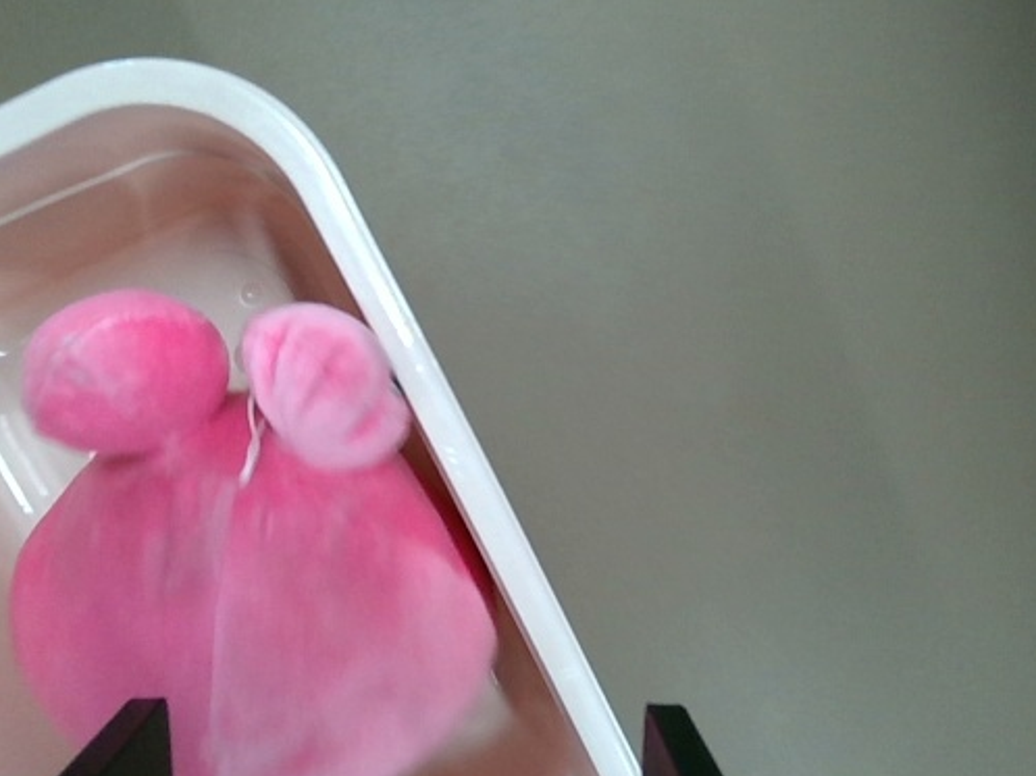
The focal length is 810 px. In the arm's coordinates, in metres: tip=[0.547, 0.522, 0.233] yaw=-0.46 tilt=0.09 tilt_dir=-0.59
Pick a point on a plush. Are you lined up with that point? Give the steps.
Plush: at (248, 562)
Spot straight below the gripper: (408, 599)
Offset right in the image ~ -0.046 m
Offset up in the image ~ 0.014 m
Image right, in the arm's axes = (cos(yaw), sin(yaw)) = (cos(-0.46), sin(-0.46)) = (0.896, -0.444)
Image up, in the arm's axes = (-sin(yaw), cos(yaw)) = (0.444, 0.896)
Move = offset right * image right + offset up * image up = -0.046 * (0.896, -0.444) + 0.014 * (0.444, 0.896) = (-0.035, 0.033) m
New position = tip + move = (0.547, 0.522) + (-0.035, 0.033) = (0.512, 0.555) m
Length of the move = sqrt((-0.035)**2 + 0.033**2) = 0.048 m
Lined up (within 0.02 m)? 0.048 >= 0.02, so no
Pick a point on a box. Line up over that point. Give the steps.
Box: at (138, 173)
Spot straight below the gripper: (408, 599)
Offset right in the image ~ -0.092 m
Offset up in the image ~ 0.136 m
Image right, in the arm's axes = (cos(yaw), sin(yaw)) = (cos(-0.46), sin(-0.46)) = (0.896, -0.444)
Image up, in the arm's axes = (-sin(yaw), cos(yaw)) = (0.444, 0.896)
Move = offset right * image right + offset up * image up = -0.092 * (0.896, -0.444) + 0.136 * (0.444, 0.896) = (-0.022, 0.163) m
New position = tip + move = (0.547, 0.522) + (-0.022, 0.163) = (0.525, 0.685) m
Length of the move = sqrt((-0.022)**2 + 0.163**2) = 0.164 m
Lined up to begin with (within 0.02 m)? 0.164 >= 0.02, so no
